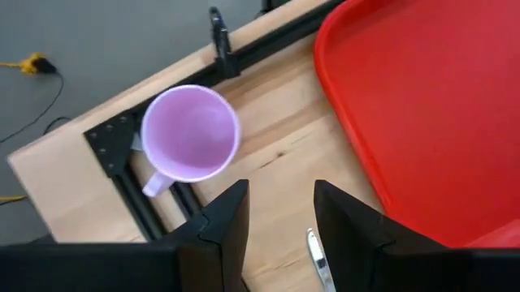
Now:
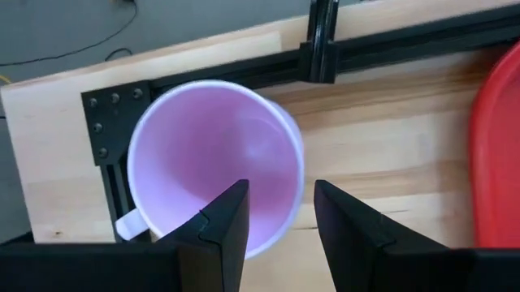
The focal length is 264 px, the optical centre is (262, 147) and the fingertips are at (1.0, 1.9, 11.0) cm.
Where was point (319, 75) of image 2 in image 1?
[231, 72]
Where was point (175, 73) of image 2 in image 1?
[143, 100]
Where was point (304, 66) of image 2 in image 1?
[221, 70]
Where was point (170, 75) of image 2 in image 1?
[139, 102]
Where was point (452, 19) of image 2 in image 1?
[288, 23]
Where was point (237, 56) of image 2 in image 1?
[180, 77]
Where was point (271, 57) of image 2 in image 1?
[201, 71]
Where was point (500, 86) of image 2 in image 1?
[323, 44]
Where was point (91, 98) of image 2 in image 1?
[92, 134]
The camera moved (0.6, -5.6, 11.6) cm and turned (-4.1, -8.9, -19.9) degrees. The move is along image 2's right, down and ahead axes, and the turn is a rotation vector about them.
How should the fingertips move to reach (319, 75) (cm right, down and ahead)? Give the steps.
Same point in image 1: (231, 72)
Lens distortion: small
With the camera's turn undone = (231, 72) rotated by (4.1, 8.9, 19.9) degrees = (302, 52)
Shift in y = 52 - 75 = -23 px
Pixels from centre = 52 - 147 = -95 px
Depth = (focal length * move down - pixels from centre * move ahead) / shift = (264 * (-5.6) - (-95) * 11.6) / (-23) = (-1478.4 - (-1102)) / (-23) = -376.4 / (-23) = 16.4 cm
Right of the camera = (x - centre x) * depth / focal length = (319 - 262) * 16.4 / 264 = 3.5 cm
Down from the camera = (y - centre y) * depth / focal length = (75 - 147) * 16.4 / 264 = -4.5 cm
Offset = (right, down, depth) - fingertips = (3.5, -4.5, 16.4) - (1.0, 1.9, 11.0) = (2.5, -6.4, 5.4) cm
Would closing now pinch that exact spot? no
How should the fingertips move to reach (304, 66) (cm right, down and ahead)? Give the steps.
Same point in image 1: (221, 70)
Lens distortion: small, but there's too little parallax to triangulate reliably
Estimated depth ≈ 16.7 cm
Right of the camera = (x - centre x) * depth / focal length = (304 - 262) * 16.7 / 264 = 2.7 cm
Down from the camera = (y - centre y) * depth / focal length = (66 - 147) * 16.7 / 264 = -5.1 cm
Offset = (right, down, depth) - fingertips = (2.7, -5.1, 16.7) - (1.0, 1.9, 11.0) = (1.7, -7.0, 5.7) cm
Would closing now pinch that exact spot? no
